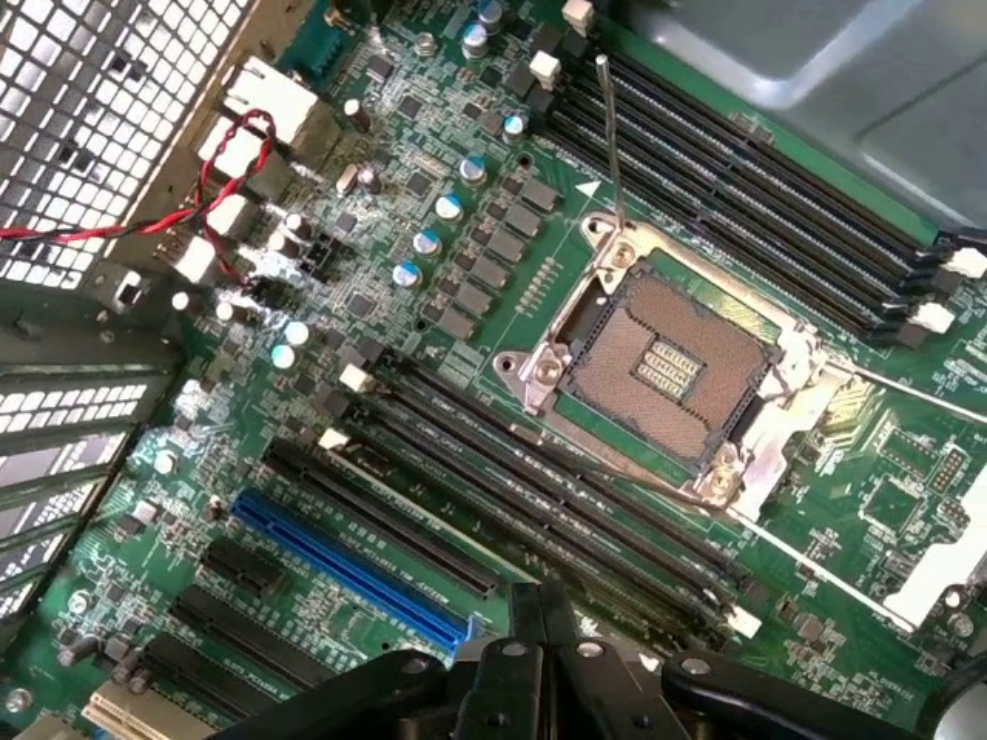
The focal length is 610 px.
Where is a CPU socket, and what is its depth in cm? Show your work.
Pixel: (668, 370)
Opposite edges: (596, 322), (743, 414)
Apparent size = √((743 - 596)² + (414 - 322)²) = 173 px
Actual size ≈ 5.9 cm
Distance = focal length × actual size / apparent size = 610 × 5.9 / 173 = 20.8 cm
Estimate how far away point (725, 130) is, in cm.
20.4
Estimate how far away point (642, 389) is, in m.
0.207
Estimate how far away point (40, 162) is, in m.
0.138
